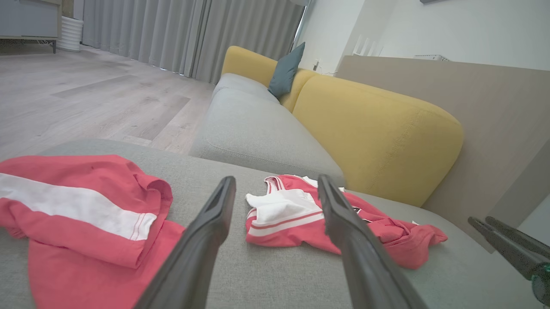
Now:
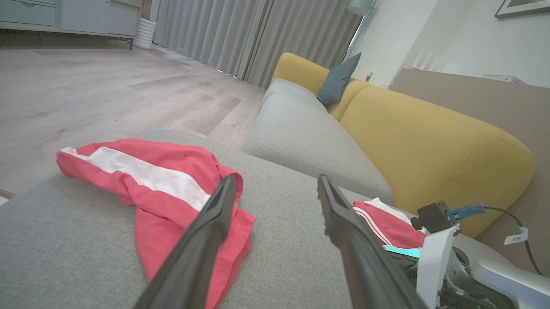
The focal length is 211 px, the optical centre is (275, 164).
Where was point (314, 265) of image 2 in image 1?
[258, 267]
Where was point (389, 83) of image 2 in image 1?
[334, 70]
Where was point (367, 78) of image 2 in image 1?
[314, 67]
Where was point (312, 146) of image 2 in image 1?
[262, 139]
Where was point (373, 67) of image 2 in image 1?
[319, 56]
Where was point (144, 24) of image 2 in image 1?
[68, 23]
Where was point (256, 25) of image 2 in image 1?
[197, 19]
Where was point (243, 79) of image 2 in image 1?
[190, 76]
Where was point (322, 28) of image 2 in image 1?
[266, 20]
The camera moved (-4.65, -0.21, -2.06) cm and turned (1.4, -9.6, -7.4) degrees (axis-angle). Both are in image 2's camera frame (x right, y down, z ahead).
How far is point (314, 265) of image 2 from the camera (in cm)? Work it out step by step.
Same point in image 1: (258, 267)
Lens distortion: small
With the camera's turn undone = (258, 267) rotated by (-1.4, 9.6, 7.4) degrees = (280, 272)
Parallax in x = 280 - 314 = -34 px
Pixels from centre = 280 - 275 = 5 px
Depth = (focal length * move right - pixels from centre * move ahead) / parallax = (211 * (-4.65) - 5 * (-2.06)) / (-34) = (-981.15 - (-10.3)) / (-34) = -970.85 / (-34) = 28.6 cm
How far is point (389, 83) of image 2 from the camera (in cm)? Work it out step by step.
Same point in image 1: (334, 70)
Lens distortion: small
With the camera's turn undone = (334, 70) rotated by (-1.4, 9.6, 7.4) degrees = (386, 81)
Parallax in x = 386 - 389 = -3 px, too small to triangulate
Depth by eye ≈ 179.3 cm
